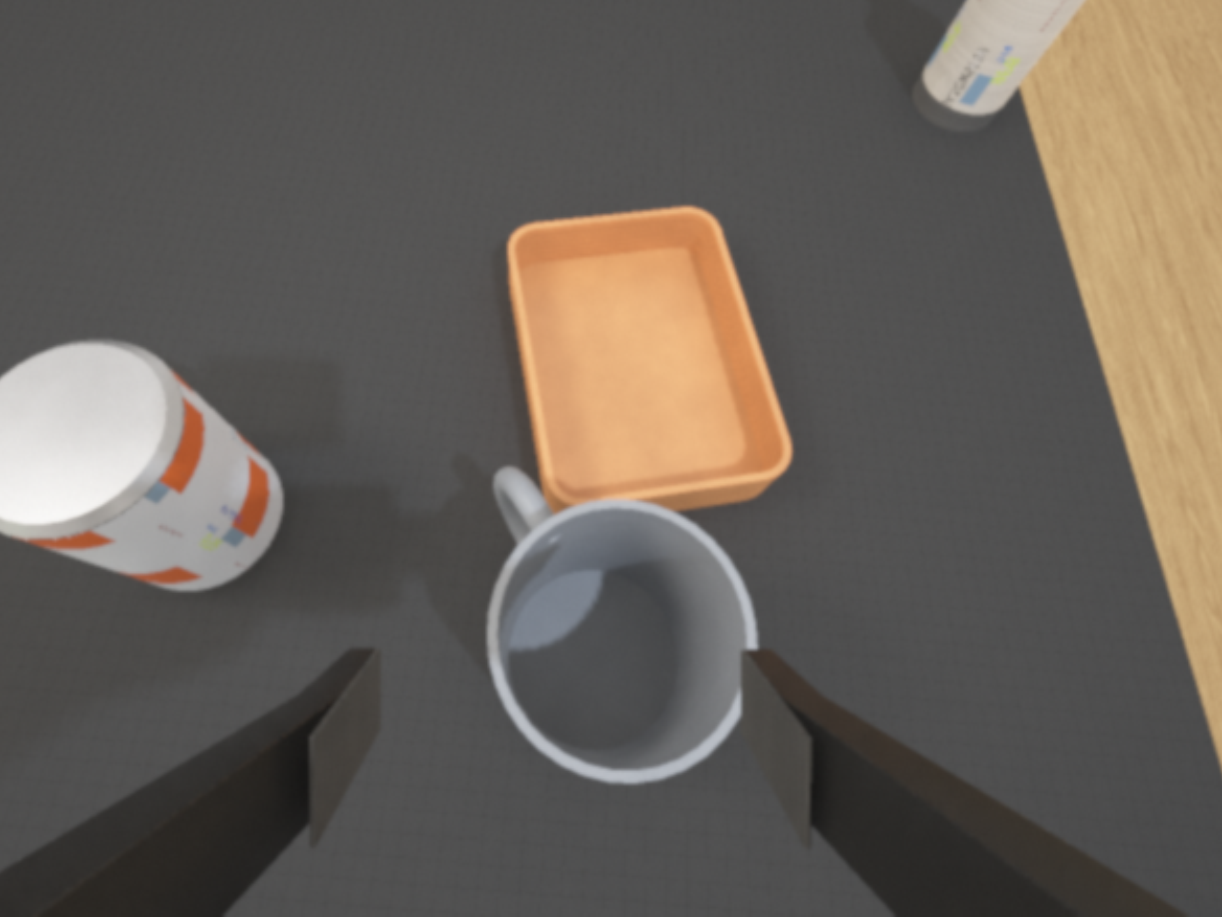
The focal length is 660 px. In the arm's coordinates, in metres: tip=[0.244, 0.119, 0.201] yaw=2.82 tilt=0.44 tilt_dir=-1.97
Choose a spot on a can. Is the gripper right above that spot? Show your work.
Can: at (118, 467)
Where the gripper would land: (544, 701)
Gap right in the picture ~ -0.145 m
Gap up in the picture ~ 0.070 m
Picture right, in the arm's axes = (cos(yaw), sin(yaw)) = (cos(2.82), sin(2.82)) = (-0.949, 0.316)
Picture up, in the arm's axes = (-sin(yaw), cos(yaw)) = (-0.316, -0.949)
Move = gap right * picture right + gap up * picture up = -0.145 * (-0.949, 0.316) + 0.070 * (-0.316, -0.949) = (0.115, -0.112) m
Target = tip + move = (0.244, 0.119) + (0.115, -0.112) = (0.359, 0.007) m
Length of the move = sqrt(0.115**2 + (-0.112)**2) = 0.161 m
Lined up (within 0.02 m)? 0.161 >= 0.02, so no
